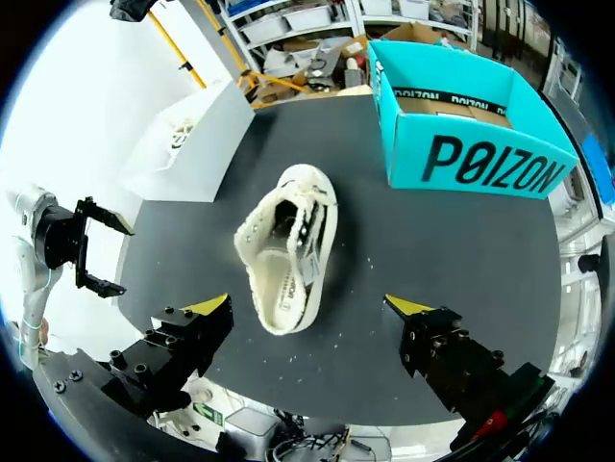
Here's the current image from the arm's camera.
How far off is pixel (140, 217) from whoever took this picture?
Answer: Looking through the camera, pixel (140, 217) is about 512 mm away.
Please tell me the depth of pixel (279, 148) as seen from the camera.
Answer: The estimated depth of pixel (279, 148) from the camera is 422 mm.
Tell me the distance from the viewpoint to pixel (276, 179).
Answer: Pixel (276, 179) is at a depth of 389 mm.
Identify whichever of pixel (439, 145) and pixel (399, 212) lies farther from the camera.
Answer: Between pixel (439, 145) and pixel (399, 212), the one lying at greater depth is pixel (399, 212).
Can you tell how far pixel (479, 231) is from the camera?
Answer: The scene depth at pixel (479, 231) is 244 mm.
At what distance from the camera does pixel (419, 312) appear?
Answer: Measured from the camera, pixel (419, 312) is 83 mm away.
